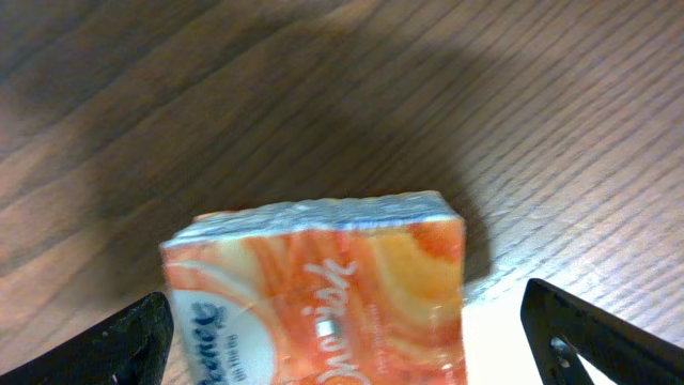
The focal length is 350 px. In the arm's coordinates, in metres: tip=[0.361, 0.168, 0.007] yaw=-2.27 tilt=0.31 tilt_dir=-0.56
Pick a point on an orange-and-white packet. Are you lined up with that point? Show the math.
Orange-and-white packet: pixel (316, 282)
Going straight down, the gripper lands at: (338, 318)
Error right in the picture ≈ -0.004 m
Error up in the picture ≈ 0.016 m
Picture right, in the arm's axes = (cos(yaw), sin(yaw)) = (cos(-2.27), sin(-2.27)) = (-0.644, -0.765)
Picture up, in the arm's axes = (-sin(yaw), cos(yaw)) = (0.765, -0.644)
Move = error right × picture right + error up × picture up = -0.004 × (-0.644, -0.765) + 0.016 × (0.765, -0.644) = (0.015, -0.007) m
Goal = tip + move = (0.361, 0.168) + (0.015, -0.007) = (0.376, 0.161) m
Length of the move = √(0.015² + (-0.007)²) = 0.017 m
Lined up (within 0.02 m)? 0.017 < 0.02, so yes
